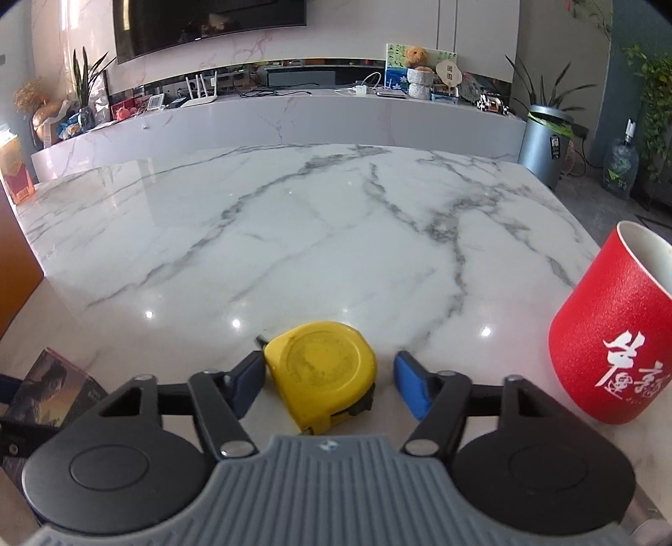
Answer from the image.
[request] What's the distance to pixel <588, 163> from the camera position in meters? Answer in JSON.
[reply] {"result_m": 1.51}
[request] What's the distance to pixel <451, 33> from the camera position in meters? Answer in JSON.
[reply] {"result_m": 1.19}
[request] What's the distance to pixel <407, 123> from the camera position in meters? Answer in JSON.
[reply] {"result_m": 1.37}
[request] What's the distance to pixel <111, 66> from the camera position in meters? Answer in JSON.
[reply] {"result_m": 1.31}
[request] What's the distance to pixel <372, 360> from the camera position in meters? Answer in JSON.
[reply] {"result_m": 0.14}
